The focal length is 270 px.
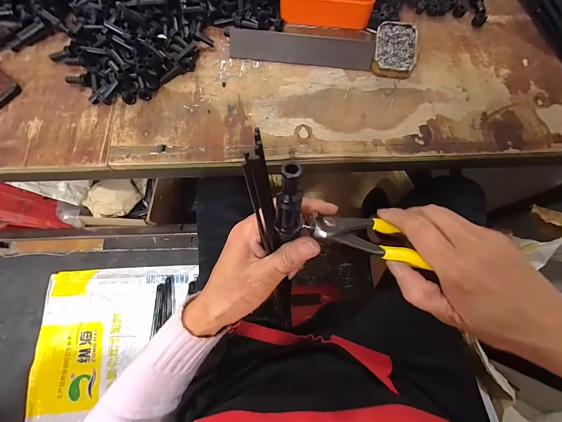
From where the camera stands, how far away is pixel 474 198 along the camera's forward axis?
42.2 centimetres

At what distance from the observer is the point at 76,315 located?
3.306 feet

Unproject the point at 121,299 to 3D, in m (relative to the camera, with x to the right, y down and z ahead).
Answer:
(-0.605, 0.334, 1.021)

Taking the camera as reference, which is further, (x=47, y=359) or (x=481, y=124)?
(x=47, y=359)

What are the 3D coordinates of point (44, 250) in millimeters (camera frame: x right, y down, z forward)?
(-918, 152, 1045)

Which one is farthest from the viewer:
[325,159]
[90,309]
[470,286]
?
[90,309]

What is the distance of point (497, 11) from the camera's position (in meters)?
0.428

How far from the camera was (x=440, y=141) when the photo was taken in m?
0.379

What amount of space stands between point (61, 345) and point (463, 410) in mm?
1203

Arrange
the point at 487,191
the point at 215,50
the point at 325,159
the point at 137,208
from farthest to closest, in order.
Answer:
the point at 137,208 > the point at 487,191 > the point at 215,50 > the point at 325,159

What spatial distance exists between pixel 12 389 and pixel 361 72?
1.463m

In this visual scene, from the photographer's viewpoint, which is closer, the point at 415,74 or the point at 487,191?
the point at 415,74

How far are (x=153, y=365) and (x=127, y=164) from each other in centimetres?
26.5

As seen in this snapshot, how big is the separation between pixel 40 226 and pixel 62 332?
0.395 metres

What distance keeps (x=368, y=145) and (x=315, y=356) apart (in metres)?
0.310

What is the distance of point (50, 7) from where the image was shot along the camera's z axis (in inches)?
16.46

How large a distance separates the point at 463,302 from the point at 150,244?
108.5cm

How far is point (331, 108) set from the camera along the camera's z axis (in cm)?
40.0

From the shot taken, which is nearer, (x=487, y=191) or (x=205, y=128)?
(x=205, y=128)

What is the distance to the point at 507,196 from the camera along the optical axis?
70.8 cm

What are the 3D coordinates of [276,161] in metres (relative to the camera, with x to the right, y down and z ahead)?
(-0.007, -0.070, 0.384)

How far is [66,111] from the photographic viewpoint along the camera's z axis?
39.4 centimetres

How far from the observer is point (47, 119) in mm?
391
